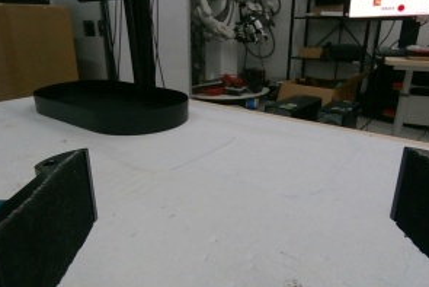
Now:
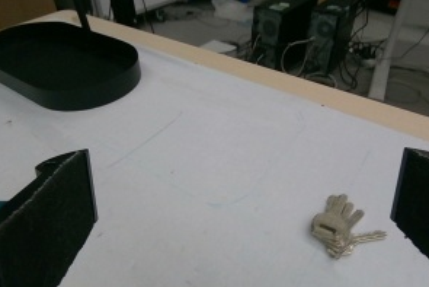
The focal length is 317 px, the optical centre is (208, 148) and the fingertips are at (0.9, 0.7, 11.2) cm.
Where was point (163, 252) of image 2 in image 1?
[247, 229]
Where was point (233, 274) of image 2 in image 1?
[332, 247]
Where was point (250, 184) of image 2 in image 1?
[322, 182]
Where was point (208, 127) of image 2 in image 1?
[264, 146]
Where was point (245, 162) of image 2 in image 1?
[310, 168]
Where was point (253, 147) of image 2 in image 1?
[315, 159]
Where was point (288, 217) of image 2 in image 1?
[373, 205]
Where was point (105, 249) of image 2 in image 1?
[181, 227]
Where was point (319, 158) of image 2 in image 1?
[384, 166]
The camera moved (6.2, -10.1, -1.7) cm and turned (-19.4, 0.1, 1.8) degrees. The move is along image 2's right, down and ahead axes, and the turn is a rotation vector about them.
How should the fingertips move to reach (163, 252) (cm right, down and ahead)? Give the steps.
Match in image 1: (247, 229)
Lens distortion: small
Corrected for the turn = (247, 229) rotated by (19.4, -0.1, -1.8) degrees = (246, 119)
Shift in y = 119 - 252 = -133 px
Pixels from centre = 119 - 148 = -29 px
Depth = (focal length · move down - pixels from centre · move ahead) / shift = (317 · (-10.1) - (-29) · (-1.7)) / (-133) = (-3201.7 - 49.3) / (-133) = -3251 / (-133) = 24.4 cm
Right of the camera = (x - centre x) · depth / focal length = (163 - 208) · 24.4 / 317 = -3.5 cm
Down from the camera = (y - centre y) · depth / focal length = (252 - 148) · 24.4 / 317 = 8.0 cm
Offset = (right, down, depth) - fingertips = (-3.5, 8.0, 24.4) - (0.9, 0.7, 11.2) = (-4.4, 7.3, 13.2) cm
Between the fingers? no
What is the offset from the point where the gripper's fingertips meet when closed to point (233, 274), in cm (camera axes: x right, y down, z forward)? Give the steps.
Match in image 1: (332, 247)
Lens distortion: small
Corrected for the turn = (332, 247) rotated by (19.4, -0.1, -1.8) degrees = (327, 133)
Shift in y = 133 - 274 = -141 px
Pixels from centre = 133 - 148 = -15 px
Depth = (focal length · move down - pixels from centre · move ahead) / shift = (317 · (-10.1) - (-15) · (-1.7)) / (-141) = (-3201.7 - 25.5) / (-141) = -3227.2 / (-141) = 22.9 cm
Right of the camera = (x - centre x) · depth / focal length = (233 - 208) · 22.9 / 317 = 1.8 cm
Down from the camera = (y - centre y) · depth / focal length = (274 - 148) · 22.9 / 317 = 9.1 cm
Offset = (right, down, depth) - fingertips = (1.8, 9.1, 22.9) - (0.9, 0.7, 11.2) = (0.9, 8.4, 11.7) cm
Between the fingers? no
